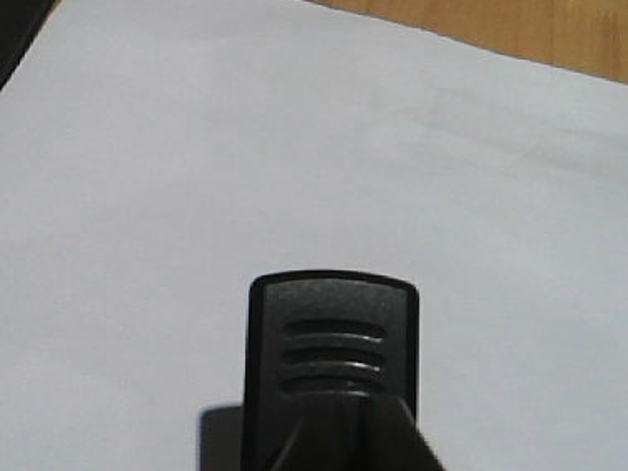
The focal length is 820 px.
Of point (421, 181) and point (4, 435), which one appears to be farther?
point (421, 181)

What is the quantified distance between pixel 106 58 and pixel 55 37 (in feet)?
0.064

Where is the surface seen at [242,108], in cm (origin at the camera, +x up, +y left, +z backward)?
(4.3, 2.4, -27.8)

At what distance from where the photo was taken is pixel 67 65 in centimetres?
28.0

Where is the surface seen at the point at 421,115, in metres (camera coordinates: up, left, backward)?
(0.042, -0.037, -0.283)

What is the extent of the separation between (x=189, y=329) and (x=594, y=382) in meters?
0.119

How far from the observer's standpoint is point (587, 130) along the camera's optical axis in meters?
0.286

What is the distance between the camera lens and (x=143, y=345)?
23.1cm

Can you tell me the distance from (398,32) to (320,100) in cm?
4.6

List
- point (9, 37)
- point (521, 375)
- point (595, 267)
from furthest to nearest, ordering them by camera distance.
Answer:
point (9, 37) → point (595, 267) → point (521, 375)

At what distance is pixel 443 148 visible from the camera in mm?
276

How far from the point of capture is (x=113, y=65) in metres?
0.282

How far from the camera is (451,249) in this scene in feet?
0.840

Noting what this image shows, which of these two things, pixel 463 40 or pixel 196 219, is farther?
pixel 463 40

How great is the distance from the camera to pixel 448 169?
27.2 centimetres

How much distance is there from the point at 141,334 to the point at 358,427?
0.139m

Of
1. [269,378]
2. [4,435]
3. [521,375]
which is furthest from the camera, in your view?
[521,375]

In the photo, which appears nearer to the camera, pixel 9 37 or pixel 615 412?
pixel 615 412

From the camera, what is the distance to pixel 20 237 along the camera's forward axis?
245 mm

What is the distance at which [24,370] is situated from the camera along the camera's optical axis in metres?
0.225

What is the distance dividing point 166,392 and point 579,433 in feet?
0.381

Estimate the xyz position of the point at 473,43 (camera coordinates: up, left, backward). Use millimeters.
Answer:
(71, -59, -305)
